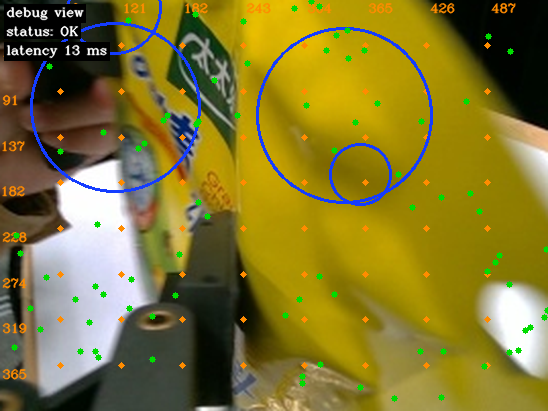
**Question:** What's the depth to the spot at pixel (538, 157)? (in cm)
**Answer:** 47 cm

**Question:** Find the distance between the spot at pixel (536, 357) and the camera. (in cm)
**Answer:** 28 cm

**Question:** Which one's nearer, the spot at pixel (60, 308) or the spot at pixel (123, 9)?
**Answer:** the spot at pixel (123, 9)

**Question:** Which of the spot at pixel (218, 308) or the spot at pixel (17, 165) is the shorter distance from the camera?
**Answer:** the spot at pixel (218, 308)

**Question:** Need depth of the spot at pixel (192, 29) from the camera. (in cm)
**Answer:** 12 cm

